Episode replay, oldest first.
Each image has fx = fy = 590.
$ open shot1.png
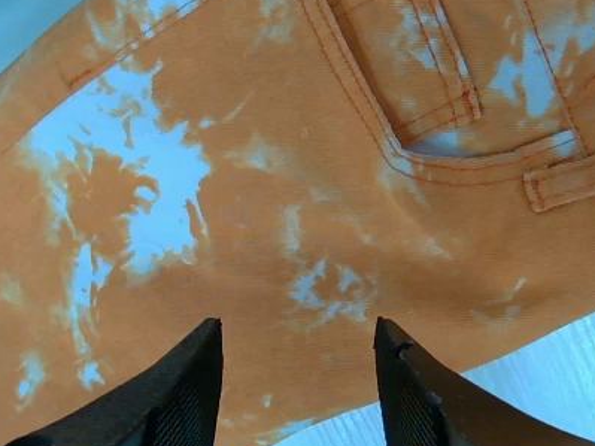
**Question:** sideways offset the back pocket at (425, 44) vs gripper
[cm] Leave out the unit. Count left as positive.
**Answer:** -4.7

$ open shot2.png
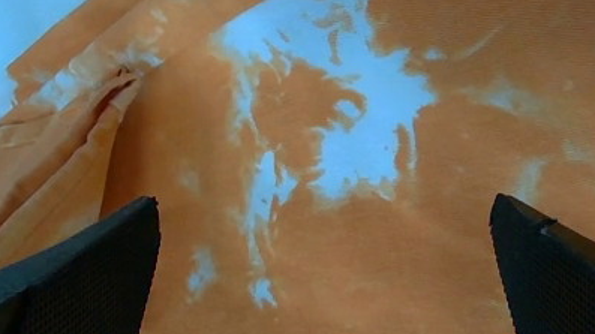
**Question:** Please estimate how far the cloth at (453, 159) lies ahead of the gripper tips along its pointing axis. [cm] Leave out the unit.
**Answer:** 4.7

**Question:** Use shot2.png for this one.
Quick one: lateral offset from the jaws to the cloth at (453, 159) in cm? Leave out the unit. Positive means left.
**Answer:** -4.7

